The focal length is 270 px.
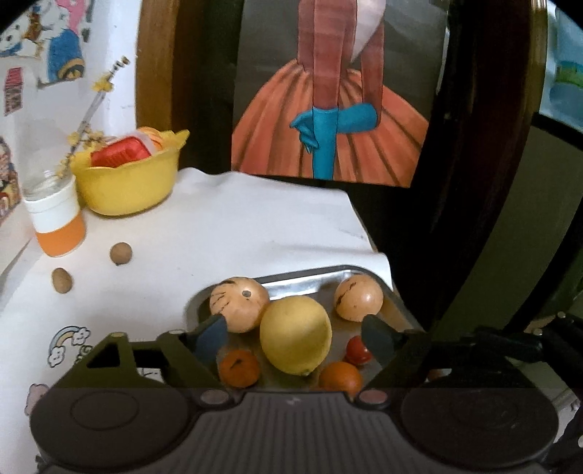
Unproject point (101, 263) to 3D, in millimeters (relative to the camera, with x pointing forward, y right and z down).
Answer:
(276, -240, 13)

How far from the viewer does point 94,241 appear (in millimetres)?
306

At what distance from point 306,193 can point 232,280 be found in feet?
1.011

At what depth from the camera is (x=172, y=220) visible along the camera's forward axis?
14.54 inches

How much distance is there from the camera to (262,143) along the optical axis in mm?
716

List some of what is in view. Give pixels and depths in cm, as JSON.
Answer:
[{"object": "metal tray", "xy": [310, 279], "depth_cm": 28.7}, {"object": "lemon", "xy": [296, 335], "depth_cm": 18.1}]

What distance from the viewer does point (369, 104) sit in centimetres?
67.4

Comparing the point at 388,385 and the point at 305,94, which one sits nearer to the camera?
the point at 388,385

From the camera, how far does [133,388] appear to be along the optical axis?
0.187 feet

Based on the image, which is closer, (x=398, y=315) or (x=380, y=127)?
(x=398, y=315)

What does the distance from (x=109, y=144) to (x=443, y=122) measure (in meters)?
0.913

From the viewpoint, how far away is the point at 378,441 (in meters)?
0.043

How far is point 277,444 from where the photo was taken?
4.4 cm

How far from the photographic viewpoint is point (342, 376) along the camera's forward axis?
177 millimetres

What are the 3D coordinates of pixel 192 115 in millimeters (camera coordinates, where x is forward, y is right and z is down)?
(577, -251, -341)

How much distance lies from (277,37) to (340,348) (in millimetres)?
711

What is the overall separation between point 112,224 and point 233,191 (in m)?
0.218

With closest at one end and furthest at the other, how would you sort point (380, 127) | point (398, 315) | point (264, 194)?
point (398, 315) < point (264, 194) < point (380, 127)
